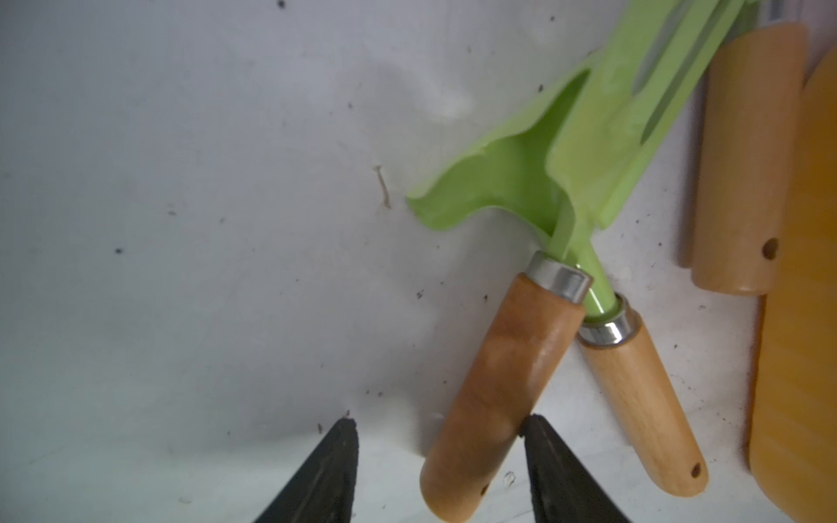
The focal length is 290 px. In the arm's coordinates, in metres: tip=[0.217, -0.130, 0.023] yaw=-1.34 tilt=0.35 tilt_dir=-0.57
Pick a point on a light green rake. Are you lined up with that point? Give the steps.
Light green rake: at (493, 385)
Where the gripper would land: (424, 404)
Gap right in the image ≈ 0.017 m
Gap up in the image ≈ 0.017 m
Image right, in the arm's axes = (cos(yaw), sin(yaw)) = (cos(-1.34), sin(-1.34)) = (0.229, -0.973)
Image up, in the arm's axes = (-sin(yaw), cos(yaw)) = (0.973, 0.229)
Move = gap right × image right + gap up × image up = 0.017 × (0.229, -0.973) + 0.017 × (0.973, 0.229) = (0.020, -0.013) m
Target = tip + move = (0.217, -0.130) + (0.020, -0.013) = (0.237, -0.143) m
Distance to move = √(0.020² + (-0.013)²) = 0.024 m
Lined up (within 0.02 m)? 0.024 ≥ 0.02, so no
